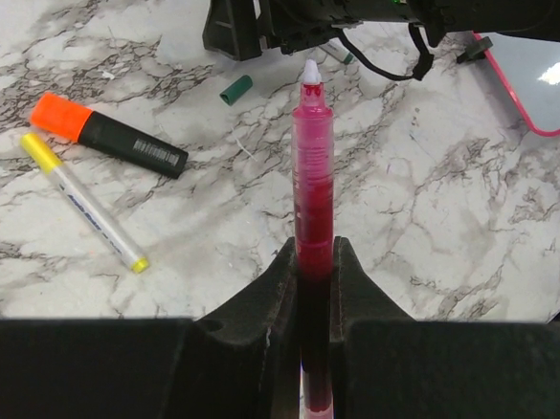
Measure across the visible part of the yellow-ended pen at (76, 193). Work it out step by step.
Real span ≈ 12.3 cm
Edge pixels: (24, 135), (144, 269)
Span in the image = √((144 − 24)² + (269 − 135)²) = 180 px
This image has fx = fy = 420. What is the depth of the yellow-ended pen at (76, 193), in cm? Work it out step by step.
Distance from the camera = focal length × real span / span in the image = 420 × 12.3 / 180 = 28.7 cm
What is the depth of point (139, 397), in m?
0.031
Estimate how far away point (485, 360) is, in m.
0.033
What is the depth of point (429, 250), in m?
0.410
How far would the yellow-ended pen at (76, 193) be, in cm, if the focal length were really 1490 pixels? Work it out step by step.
Distance from the camera = focal length × real span / span in the image = 1490 × 12.3 / 180 = 101.8 cm
